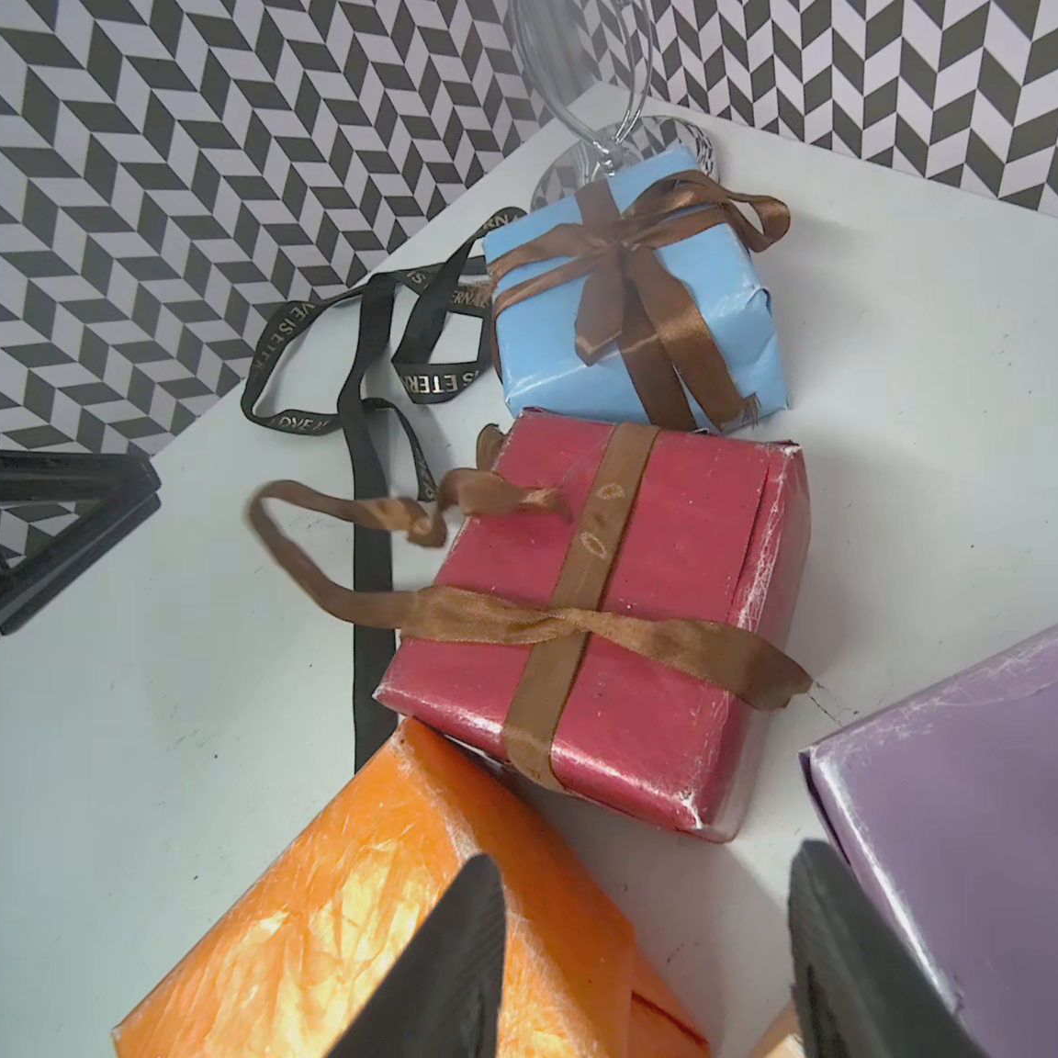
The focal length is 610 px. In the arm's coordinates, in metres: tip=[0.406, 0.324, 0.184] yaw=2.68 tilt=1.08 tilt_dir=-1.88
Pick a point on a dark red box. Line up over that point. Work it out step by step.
Dark red box: at (658, 738)
Where the gripper would land: (730, 942)
Gap right in the picture ≈ -0.010 m
Gap up in the picture ≈ 0.047 m
Picture right, in the arm's axes = (cos(yaw), sin(yaw)) = (cos(2.68), sin(2.68)) = (-0.895, 0.445)
Picture up, in the arm's axes = (-sin(yaw), cos(yaw)) = (-0.445, -0.895)
Move = gap right * picture right + gap up * picture up = -0.010 * (-0.895, 0.445) + 0.047 * (-0.445, -0.895) = (-0.012, -0.047) m
Goal = tip + move = (0.406, 0.324) + (-0.012, -0.047) = (0.394, 0.277) m
Distance to move = sqrt((-0.012)^2 + (-0.047)^2) = 0.049 m
Lined up to begin with (within 0.02 m)? 0.049 >= 0.02, so no
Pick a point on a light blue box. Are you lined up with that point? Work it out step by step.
Light blue box: at (547, 378)
Where the gripper would land: (730, 942)
Gap right in the picture ≈ -0.056 m
Gap up in the picture ≈ 0.211 m
Picture right, in the arm's axes = (cos(yaw), sin(yaw)) = (cos(2.68), sin(2.68)) = (-0.895, 0.445)
Picture up, in the arm's axes = (-sin(yaw), cos(yaw)) = (-0.445, -0.895)
Move = gap right * picture right + gap up * picture up = -0.056 * (-0.895, 0.445) + 0.211 * (-0.445, -0.895) = (-0.044, -0.214) m
Goal = tip + move = (0.406, 0.324) + (-0.044, -0.214) = (0.362, 0.110) m
Distance to move = sqrt((-0.044)^2 + (-0.214)^2) = 0.218 m
Lined up (within 0.02 m)? 0.218 >= 0.02, so no
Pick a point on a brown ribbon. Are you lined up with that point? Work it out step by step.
Brown ribbon: at (639, 309)
Where the gripper would land: (730, 942)
Gap right in the picture ≈ -0.008 m
Gap up in the picture ≈ 0.235 m
Picture right, in the arm's axes = (cos(yaw), sin(yaw)) = (cos(2.68), sin(2.68)) = (-0.895, 0.445)
Picture up, in the arm's axes = (-sin(yaw), cos(yaw)) = (-0.445, -0.895)
Move = gap right * picture right + gap up * picture up = -0.008 * (-0.895, 0.445) + 0.235 * (-0.445, -0.895) = (-0.097, -0.214) m
Goal = tip + move = (0.406, 0.324) + (-0.097, -0.214) = (0.309, 0.110) m
Distance to move = sqrt((-0.097)^2 + (-0.214)^2) = 0.235 m
Lined up (within 0.02 m)? 0.235 >= 0.02, so no
